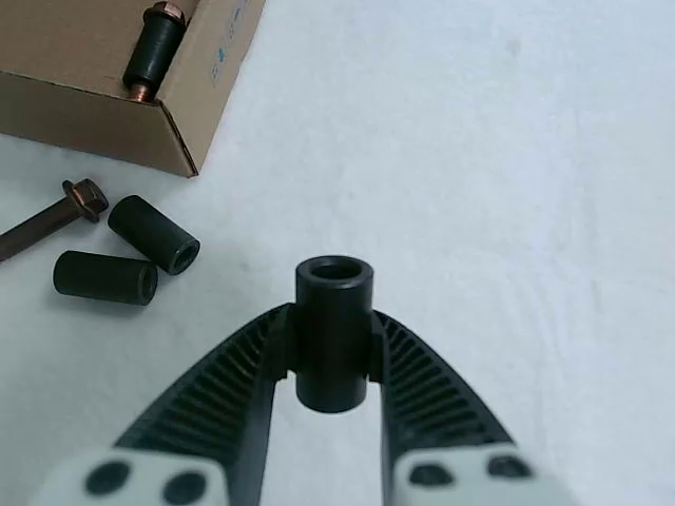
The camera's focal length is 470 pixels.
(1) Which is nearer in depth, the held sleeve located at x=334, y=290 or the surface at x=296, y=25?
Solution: That's the held sleeve located at x=334, y=290.
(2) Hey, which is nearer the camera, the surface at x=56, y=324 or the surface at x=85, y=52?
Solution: Closer: the surface at x=56, y=324
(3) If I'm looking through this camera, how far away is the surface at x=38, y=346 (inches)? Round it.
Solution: It's 8 inches away.
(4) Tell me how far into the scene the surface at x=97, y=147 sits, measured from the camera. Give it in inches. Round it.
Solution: Depth: 9 inches.
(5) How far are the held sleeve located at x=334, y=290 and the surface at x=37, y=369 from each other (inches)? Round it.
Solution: I get 6 inches.
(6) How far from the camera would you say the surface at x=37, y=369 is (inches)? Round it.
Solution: Roughly 8 inches.
